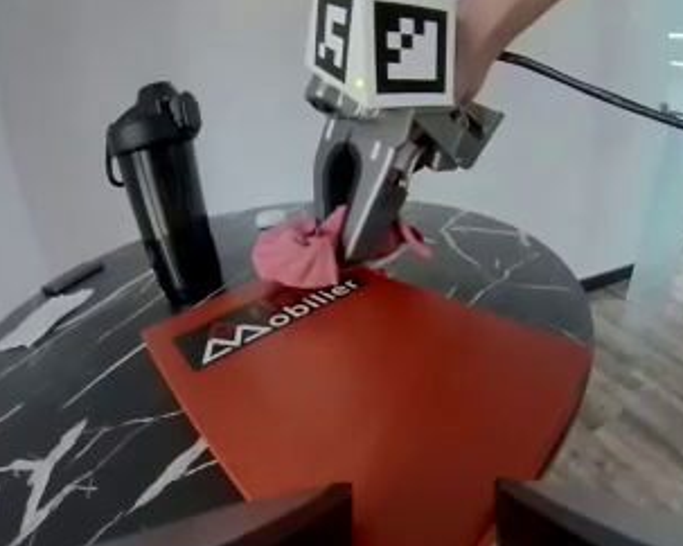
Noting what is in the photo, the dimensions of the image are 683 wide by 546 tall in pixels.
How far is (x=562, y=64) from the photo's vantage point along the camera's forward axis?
101.7 cm

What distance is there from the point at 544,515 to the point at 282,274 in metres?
0.224

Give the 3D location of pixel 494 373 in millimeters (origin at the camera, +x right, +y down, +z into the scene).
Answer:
(72, 48, 146)

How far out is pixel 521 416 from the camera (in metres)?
0.119

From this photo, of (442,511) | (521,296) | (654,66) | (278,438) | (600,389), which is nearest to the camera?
(442,511)

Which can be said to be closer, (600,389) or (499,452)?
(499,452)

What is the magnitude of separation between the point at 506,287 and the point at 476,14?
0.224 metres

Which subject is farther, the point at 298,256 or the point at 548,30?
the point at 548,30

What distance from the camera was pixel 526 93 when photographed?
1031mm

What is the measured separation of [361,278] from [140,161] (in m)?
0.237

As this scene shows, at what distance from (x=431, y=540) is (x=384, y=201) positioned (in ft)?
0.683

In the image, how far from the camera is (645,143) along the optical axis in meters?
1.171

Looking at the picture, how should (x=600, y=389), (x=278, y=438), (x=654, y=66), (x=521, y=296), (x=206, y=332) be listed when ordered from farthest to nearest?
1. (x=654, y=66)
2. (x=600, y=389)
3. (x=521, y=296)
4. (x=206, y=332)
5. (x=278, y=438)

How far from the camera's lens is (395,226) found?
28.6cm

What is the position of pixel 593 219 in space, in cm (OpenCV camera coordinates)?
(113.4, -28.0, 128.7)

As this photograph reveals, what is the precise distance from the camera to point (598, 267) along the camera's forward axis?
1.407 m

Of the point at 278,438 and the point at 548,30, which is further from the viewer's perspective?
the point at 548,30

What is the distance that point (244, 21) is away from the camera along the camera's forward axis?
83.8cm

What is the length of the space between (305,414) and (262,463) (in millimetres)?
30

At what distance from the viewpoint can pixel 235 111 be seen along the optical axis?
3.021ft

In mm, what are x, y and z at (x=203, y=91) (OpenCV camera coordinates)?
(-381, -486, 886)

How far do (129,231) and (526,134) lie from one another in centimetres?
132.7

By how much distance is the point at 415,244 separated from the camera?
287mm
